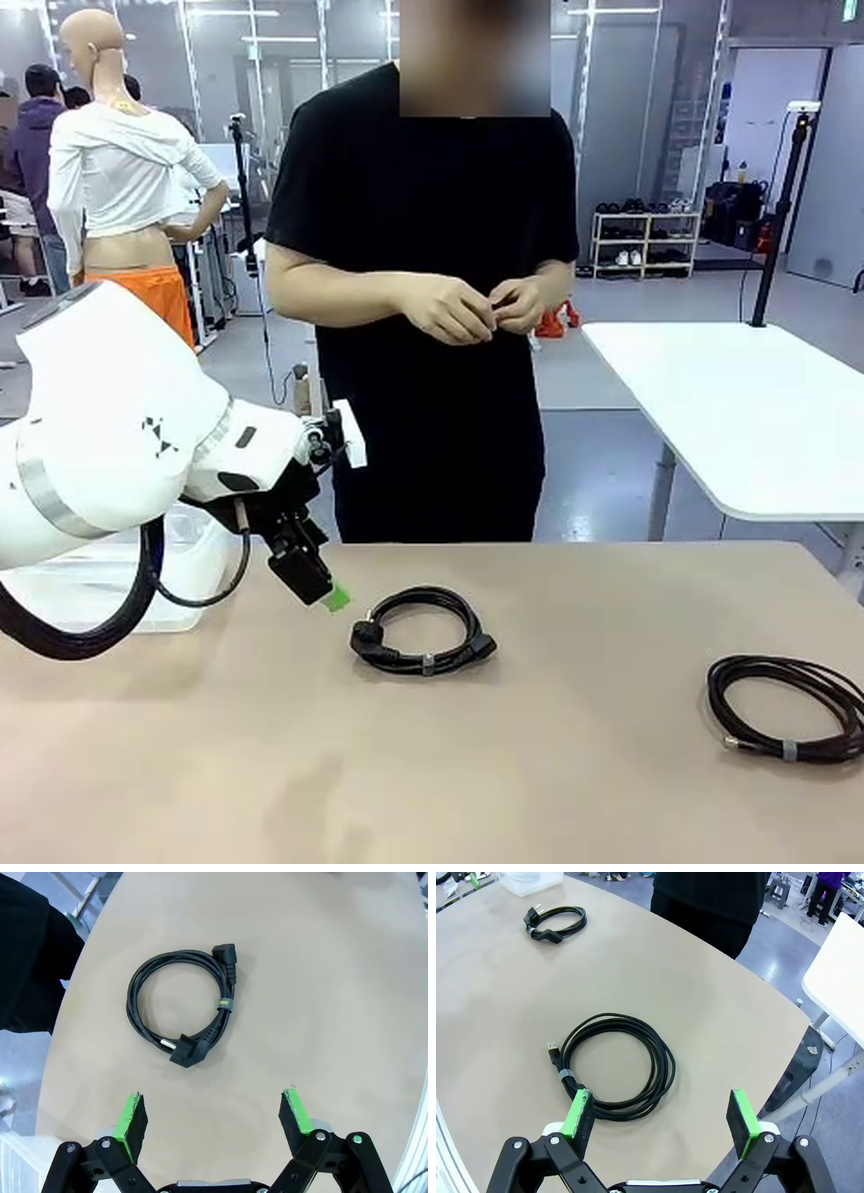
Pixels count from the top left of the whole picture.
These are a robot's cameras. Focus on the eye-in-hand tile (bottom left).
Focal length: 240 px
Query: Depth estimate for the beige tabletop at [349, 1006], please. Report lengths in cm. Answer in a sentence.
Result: The estimated depth of the beige tabletop at [349, 1006] from the camera is 29.0 centimetres.
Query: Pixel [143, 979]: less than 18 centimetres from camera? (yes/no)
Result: no
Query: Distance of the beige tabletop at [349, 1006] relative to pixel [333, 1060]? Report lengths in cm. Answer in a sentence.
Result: Measured in 3D, the distance from pixel [333, 1060] to the beige tabletop at [349, 1006] is 7.6 centimetres.
